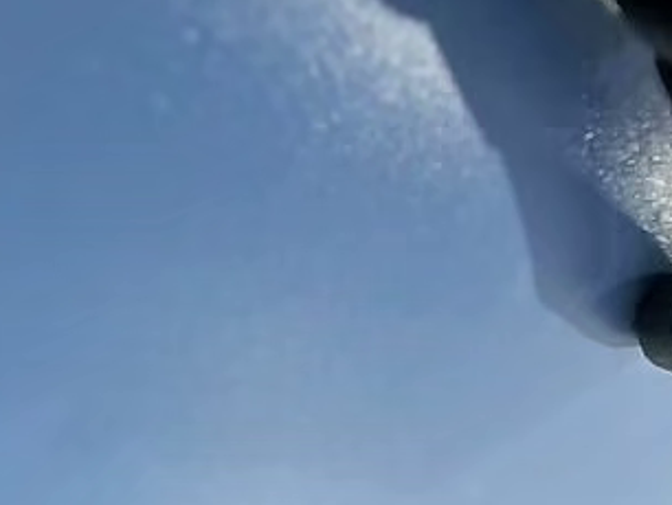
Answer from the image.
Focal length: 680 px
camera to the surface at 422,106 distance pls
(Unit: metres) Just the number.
0.082

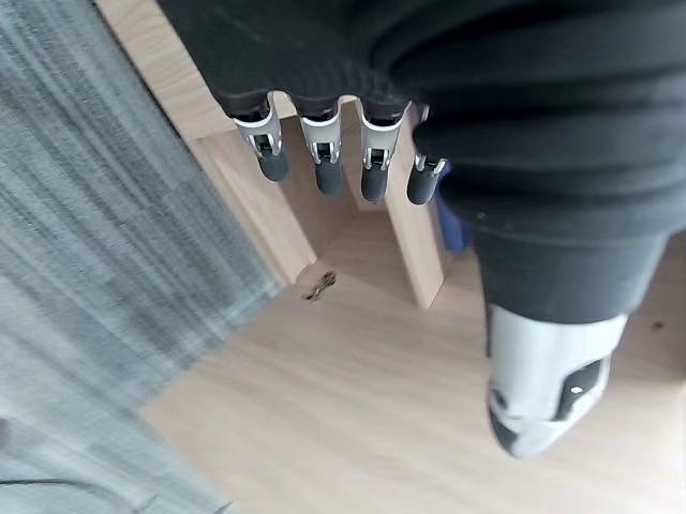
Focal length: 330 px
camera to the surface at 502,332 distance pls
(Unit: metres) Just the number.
0.075

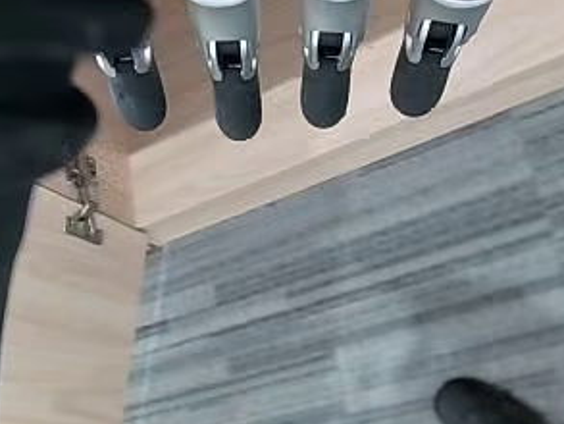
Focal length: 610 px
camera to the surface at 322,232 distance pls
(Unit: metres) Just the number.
0.751

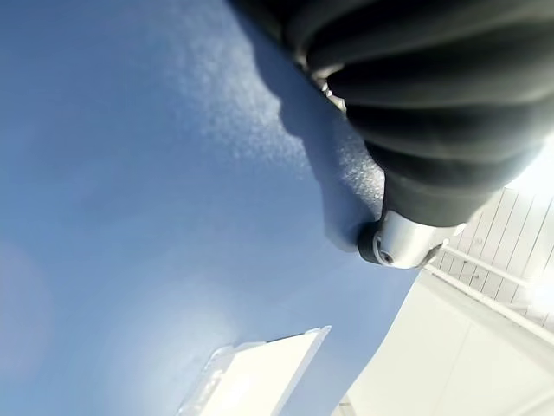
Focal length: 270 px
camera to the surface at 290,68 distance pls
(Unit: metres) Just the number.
0.079

